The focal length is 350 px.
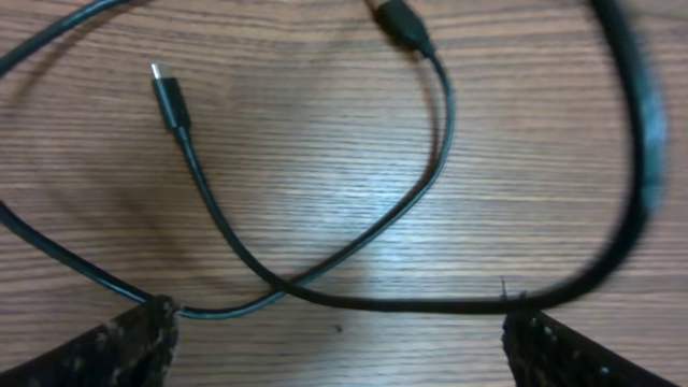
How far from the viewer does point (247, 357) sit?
0.170 m

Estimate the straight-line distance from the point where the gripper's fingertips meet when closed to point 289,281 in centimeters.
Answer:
8.5

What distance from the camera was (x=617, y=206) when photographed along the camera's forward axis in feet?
0.691

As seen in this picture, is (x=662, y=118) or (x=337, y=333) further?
(x=662, y=118)

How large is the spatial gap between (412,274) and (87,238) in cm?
15.9

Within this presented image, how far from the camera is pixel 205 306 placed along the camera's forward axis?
0.168 m

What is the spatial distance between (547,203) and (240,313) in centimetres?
18.0

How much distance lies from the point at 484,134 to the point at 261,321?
0.157m

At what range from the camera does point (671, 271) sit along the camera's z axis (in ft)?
0.705

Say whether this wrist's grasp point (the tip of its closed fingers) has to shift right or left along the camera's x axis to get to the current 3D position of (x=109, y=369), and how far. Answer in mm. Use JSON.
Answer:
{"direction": "left", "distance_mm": 46}

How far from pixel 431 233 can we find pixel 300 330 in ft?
0.279

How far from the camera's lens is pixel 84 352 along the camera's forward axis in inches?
2.50

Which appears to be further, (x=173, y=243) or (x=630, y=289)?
(x=630, y=289)

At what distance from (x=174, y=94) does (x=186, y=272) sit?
3.37 inches

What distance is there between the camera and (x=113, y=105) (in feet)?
0.545

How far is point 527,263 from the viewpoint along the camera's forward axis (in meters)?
0.198

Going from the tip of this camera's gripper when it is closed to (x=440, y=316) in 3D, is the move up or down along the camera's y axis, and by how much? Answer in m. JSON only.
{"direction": "down", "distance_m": 0.032}

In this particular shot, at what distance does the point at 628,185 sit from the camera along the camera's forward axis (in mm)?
213

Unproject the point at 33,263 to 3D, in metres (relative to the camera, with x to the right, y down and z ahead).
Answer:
(-0.141, 0.032, 0.157)

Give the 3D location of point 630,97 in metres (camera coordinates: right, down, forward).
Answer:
(0.179, -0.061, 0.217)

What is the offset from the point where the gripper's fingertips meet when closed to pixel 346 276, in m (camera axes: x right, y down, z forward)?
(0.002, 0.009, 0.085)

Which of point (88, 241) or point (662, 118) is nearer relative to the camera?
point (88, 241)

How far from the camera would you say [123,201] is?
0.164m

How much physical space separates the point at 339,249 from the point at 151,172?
0.099m

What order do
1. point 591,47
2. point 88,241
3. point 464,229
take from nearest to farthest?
point 88,241, point 464,229, point 591,47

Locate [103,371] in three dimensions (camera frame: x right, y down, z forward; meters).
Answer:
(-0.047, 0.035, 0.068)

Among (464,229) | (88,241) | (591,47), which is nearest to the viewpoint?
(88,241)
